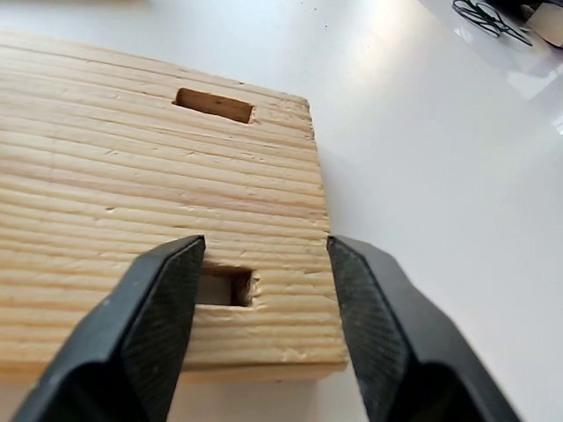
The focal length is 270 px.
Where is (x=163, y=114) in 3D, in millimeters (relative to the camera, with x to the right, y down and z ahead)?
(-56, -55, 132)

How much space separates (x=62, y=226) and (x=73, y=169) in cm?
2.6

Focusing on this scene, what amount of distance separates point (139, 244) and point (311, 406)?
91 mm

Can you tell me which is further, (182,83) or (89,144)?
(182,83)

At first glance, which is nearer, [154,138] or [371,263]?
[371,263]

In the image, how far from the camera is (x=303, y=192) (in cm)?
13.1

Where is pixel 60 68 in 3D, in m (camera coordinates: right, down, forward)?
(-0.106, -0.078, 0.129)

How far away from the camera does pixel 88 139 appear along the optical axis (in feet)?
0.37

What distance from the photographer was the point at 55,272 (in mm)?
86

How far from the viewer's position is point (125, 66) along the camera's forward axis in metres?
0.14

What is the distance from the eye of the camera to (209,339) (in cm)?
8.6

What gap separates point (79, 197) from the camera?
0.10 metres

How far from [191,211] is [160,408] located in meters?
0.07

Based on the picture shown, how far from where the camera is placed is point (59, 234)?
9.3 cm

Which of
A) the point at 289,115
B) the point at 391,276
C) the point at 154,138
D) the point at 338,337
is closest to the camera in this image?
the point at 391,276

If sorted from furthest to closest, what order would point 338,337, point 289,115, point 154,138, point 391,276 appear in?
point 289,115 → point 154,138 → point 338,337 → point 391,276

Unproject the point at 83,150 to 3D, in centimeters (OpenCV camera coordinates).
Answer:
(-8.0, -3.2, 11.1)

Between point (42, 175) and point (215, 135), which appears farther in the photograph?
point (215, 135)

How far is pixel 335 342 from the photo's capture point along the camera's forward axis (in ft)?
0.31

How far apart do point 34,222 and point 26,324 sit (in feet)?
0.12

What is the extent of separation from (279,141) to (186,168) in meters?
0.05

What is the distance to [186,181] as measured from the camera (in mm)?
117

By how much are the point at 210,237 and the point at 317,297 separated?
0.157ft
